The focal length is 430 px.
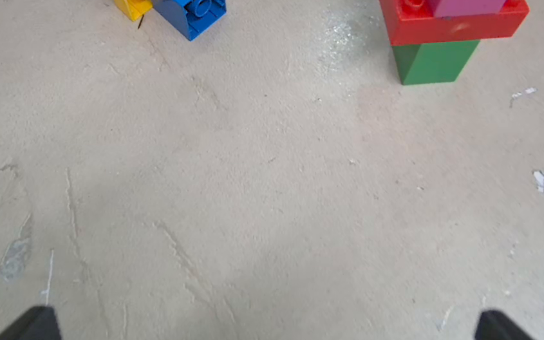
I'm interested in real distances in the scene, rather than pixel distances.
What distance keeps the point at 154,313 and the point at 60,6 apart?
0.613ft

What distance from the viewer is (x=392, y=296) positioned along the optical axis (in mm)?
206

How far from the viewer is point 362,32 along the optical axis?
10.00 inches

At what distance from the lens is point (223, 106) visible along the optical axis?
239 millimetres

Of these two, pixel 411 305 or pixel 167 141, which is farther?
pixel 167 141

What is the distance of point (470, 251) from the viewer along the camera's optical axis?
212 millimetres

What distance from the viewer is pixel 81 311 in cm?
20.6

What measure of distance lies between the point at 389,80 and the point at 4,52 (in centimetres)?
23.0

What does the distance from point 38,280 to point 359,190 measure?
0.508ft

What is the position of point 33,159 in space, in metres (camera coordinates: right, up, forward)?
(-0.125, 0.007, 0.231)

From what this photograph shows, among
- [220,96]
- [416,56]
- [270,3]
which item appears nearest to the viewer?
[416,56]

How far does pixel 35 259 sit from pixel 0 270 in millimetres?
15

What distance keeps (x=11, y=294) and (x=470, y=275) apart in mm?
207

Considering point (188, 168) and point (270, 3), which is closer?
point (188, 168)

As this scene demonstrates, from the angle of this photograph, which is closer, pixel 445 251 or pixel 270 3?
pixel 445 251

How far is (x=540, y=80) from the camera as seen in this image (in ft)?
0.800

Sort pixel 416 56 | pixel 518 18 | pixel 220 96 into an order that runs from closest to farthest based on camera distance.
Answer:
pixel 518 18 → pixel 416 56 → pixel 220 96

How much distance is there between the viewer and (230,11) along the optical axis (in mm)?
261

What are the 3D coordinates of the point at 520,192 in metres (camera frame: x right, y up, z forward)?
(0.124, -0.009, 0.221)

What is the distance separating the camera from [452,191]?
0.726 ft

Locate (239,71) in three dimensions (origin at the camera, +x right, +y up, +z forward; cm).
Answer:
(-1.9, 5.5, 24.6)

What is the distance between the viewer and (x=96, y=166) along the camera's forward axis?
0.228 meters

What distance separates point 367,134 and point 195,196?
94mm
